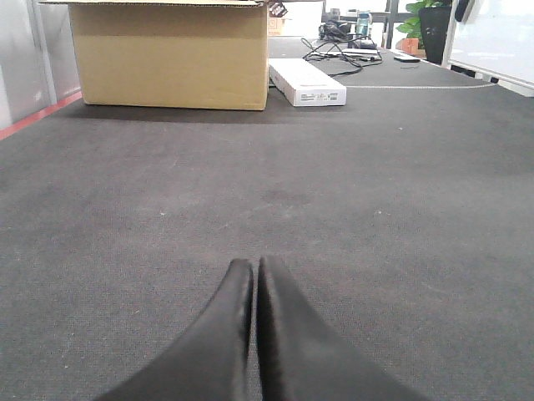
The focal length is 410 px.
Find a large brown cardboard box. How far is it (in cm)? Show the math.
Location: (168, 54)
Edges: (75, 55), (267, 55)
Apparent size = 267 - 75 = 192 px
True size ~ 45.0 cm
Depth = focal length * true size / apparent size = 410 * 45.0 / 192 = 96.1 cm
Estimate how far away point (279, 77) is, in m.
1.224
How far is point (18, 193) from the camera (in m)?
0.574
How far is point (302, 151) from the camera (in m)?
0.743
